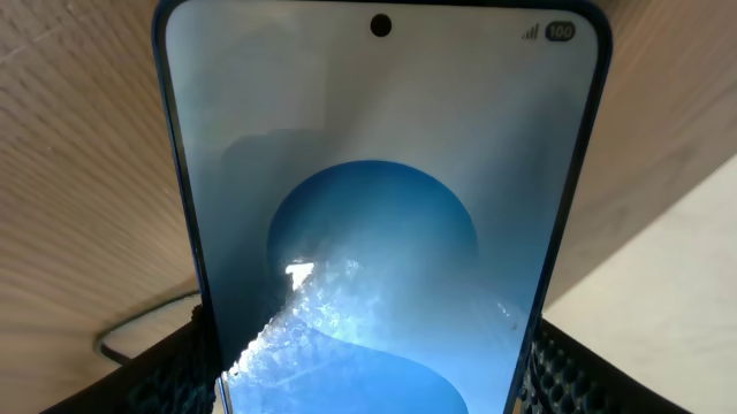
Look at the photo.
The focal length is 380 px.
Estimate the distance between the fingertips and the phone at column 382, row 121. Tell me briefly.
roughly 2.2 inches

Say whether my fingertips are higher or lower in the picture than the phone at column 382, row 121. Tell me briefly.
The fingertips are lower in the picture.

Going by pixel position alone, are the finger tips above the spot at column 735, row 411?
yes

